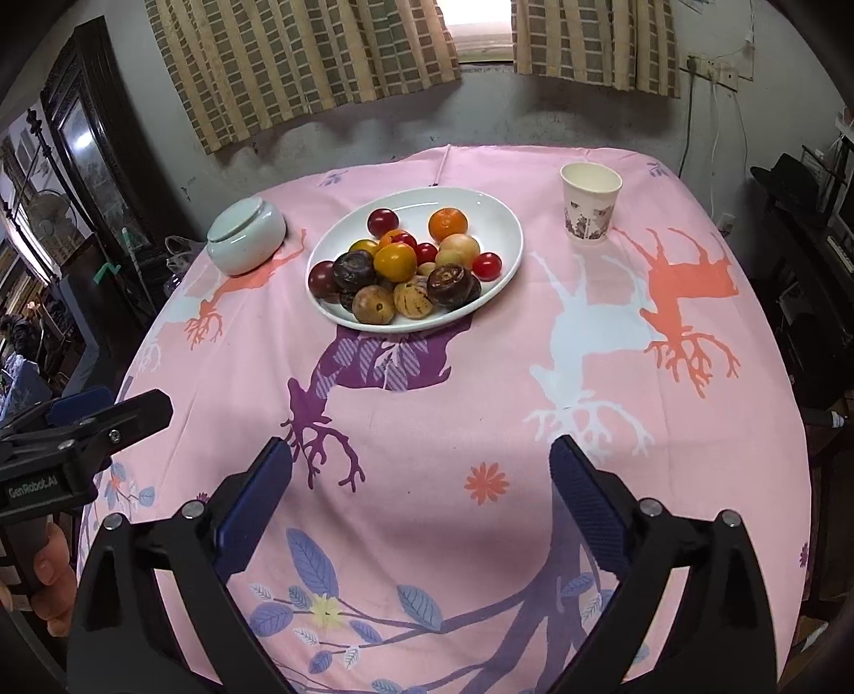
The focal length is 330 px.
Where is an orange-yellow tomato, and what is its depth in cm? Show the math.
Pixel: (395, 261)
Edge pixels: (373, 262), (416, 262)
Size in pixels = 416 - 373 = 43 px
Physical size ~ 4.2 cm
Distance = focal length * physical size / size in pixels = 330 * 4.2 / 43 = 32.2 cm
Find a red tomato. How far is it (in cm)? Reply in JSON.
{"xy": [487, 263], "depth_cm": 32.1}
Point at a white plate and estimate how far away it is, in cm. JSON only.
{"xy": [493, 225], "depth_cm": 37.7}
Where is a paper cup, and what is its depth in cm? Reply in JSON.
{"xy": [588, 213], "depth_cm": 30.5}
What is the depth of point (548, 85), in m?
0.663
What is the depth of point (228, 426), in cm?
30.6
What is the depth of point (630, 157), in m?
0.423
